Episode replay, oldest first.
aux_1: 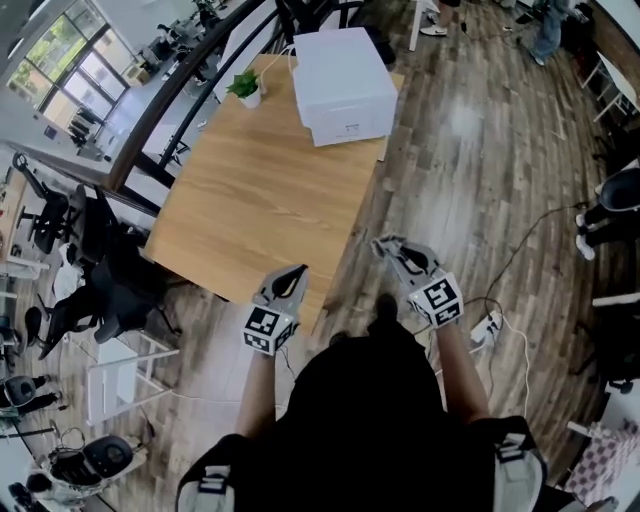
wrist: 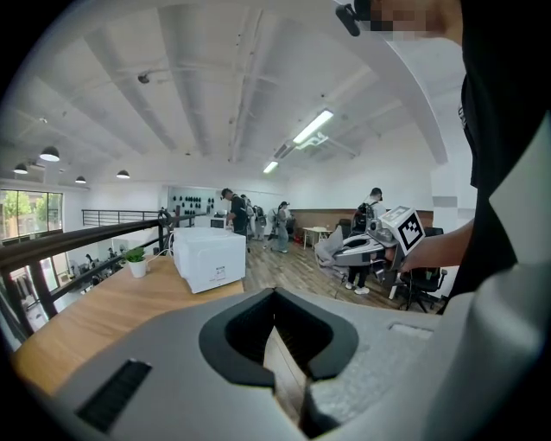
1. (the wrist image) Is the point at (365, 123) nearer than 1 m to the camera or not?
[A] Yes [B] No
B
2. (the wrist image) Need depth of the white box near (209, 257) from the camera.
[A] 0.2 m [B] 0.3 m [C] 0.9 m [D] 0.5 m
D
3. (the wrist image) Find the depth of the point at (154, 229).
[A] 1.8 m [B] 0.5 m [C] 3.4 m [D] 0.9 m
C
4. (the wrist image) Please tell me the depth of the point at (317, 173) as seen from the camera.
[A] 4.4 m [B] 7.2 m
A
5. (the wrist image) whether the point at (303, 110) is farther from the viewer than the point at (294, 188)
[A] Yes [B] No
B
